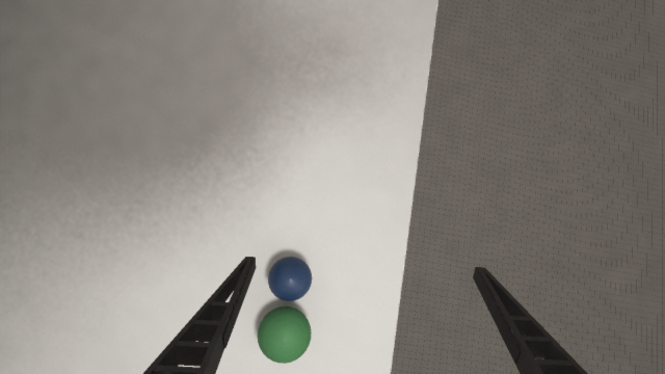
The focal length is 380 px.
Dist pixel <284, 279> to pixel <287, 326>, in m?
0.05 meters.
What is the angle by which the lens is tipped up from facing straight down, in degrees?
13 deg.
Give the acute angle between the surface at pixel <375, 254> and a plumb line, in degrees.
90 deg.
